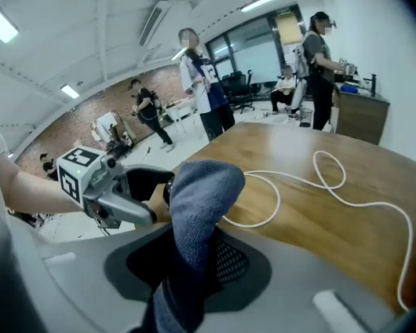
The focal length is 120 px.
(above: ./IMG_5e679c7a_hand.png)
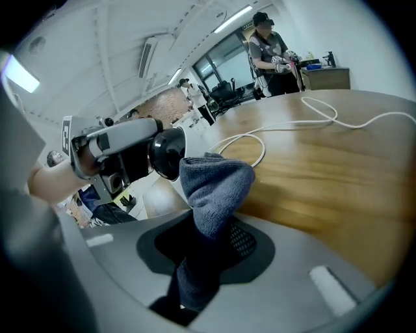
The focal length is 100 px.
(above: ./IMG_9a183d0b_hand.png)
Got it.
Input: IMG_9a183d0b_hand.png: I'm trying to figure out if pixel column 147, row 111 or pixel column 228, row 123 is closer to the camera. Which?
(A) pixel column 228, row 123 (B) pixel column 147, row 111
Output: A
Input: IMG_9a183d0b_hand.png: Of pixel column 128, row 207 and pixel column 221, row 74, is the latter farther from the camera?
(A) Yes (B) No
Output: A
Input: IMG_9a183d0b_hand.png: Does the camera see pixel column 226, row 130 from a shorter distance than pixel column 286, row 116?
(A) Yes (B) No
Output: B
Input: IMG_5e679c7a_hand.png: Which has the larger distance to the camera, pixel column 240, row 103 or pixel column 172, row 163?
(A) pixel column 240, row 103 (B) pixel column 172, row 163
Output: A
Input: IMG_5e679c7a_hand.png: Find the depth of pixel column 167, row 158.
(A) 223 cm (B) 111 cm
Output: A
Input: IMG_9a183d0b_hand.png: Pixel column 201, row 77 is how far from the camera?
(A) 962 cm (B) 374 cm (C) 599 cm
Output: B
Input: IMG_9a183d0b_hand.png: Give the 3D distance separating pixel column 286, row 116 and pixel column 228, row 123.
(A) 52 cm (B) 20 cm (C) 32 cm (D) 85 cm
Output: B
